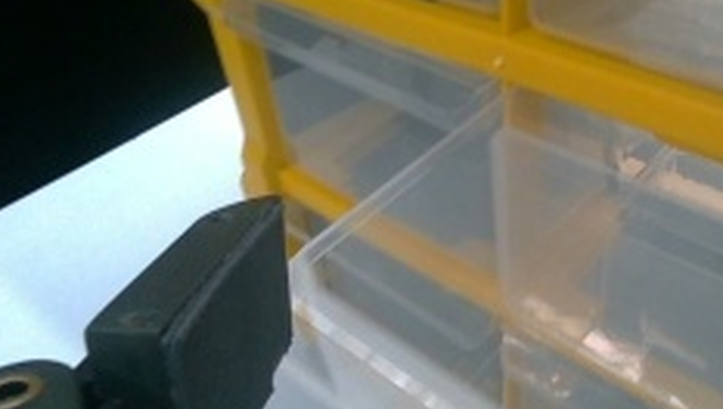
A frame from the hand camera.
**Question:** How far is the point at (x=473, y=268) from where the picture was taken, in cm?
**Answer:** 20.1

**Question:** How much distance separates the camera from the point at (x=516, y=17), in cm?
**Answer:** 16.3

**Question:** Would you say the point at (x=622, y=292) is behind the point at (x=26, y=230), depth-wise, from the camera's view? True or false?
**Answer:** False.

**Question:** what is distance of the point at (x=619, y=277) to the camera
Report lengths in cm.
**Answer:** 18.1

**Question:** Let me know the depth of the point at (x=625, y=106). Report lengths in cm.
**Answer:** 14.8

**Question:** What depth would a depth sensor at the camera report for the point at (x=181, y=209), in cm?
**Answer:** 48.5

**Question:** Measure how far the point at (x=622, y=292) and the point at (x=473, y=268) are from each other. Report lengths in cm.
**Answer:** 4.4

